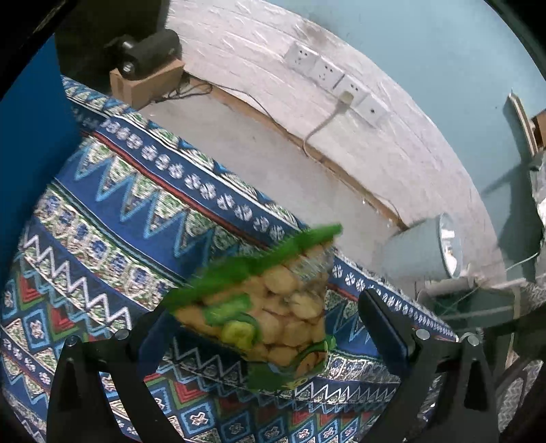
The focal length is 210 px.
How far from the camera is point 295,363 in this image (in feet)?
0.27

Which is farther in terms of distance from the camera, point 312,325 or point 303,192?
point 303,192

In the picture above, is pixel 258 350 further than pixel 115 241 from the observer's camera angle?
No

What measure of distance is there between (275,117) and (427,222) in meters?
0.65

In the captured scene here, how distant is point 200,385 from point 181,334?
0.04 metres

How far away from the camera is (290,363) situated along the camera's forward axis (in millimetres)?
81

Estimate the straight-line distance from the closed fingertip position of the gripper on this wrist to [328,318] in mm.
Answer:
68

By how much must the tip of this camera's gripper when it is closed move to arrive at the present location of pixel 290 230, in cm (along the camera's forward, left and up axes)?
(2.4, -1.4, 3.4)

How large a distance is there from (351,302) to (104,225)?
202mm

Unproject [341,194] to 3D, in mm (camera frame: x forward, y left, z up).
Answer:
(732, -253, 128)

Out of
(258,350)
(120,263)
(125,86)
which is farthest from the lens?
(125,86)

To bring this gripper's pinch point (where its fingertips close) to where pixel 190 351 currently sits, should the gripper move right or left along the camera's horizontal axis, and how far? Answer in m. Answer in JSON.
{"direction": "left", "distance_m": 0.056}

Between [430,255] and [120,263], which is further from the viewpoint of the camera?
[430,255]

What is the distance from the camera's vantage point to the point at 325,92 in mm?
509

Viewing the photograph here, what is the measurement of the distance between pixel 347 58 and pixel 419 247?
613 millimetres

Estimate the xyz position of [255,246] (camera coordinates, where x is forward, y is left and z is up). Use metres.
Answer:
(0.146, 0.012, -0.011)

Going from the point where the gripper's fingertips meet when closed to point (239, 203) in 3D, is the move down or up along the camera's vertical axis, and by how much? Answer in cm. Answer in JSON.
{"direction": "up", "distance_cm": 5.3}

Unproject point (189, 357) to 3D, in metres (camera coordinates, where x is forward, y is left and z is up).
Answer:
(0.120, 0.058, -0.090)

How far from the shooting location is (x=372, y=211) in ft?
2.56

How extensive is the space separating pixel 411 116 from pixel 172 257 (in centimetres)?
65.1

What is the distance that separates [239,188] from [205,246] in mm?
48

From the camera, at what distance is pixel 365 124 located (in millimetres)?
538

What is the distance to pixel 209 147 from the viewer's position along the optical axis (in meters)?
0.59

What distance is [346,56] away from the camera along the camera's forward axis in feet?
1.26

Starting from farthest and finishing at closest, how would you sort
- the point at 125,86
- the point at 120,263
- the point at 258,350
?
1. the point at 125,86
2. the point at 120,263
3. the point at 258,350

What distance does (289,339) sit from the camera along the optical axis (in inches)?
3.21

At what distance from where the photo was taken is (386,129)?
0.51m
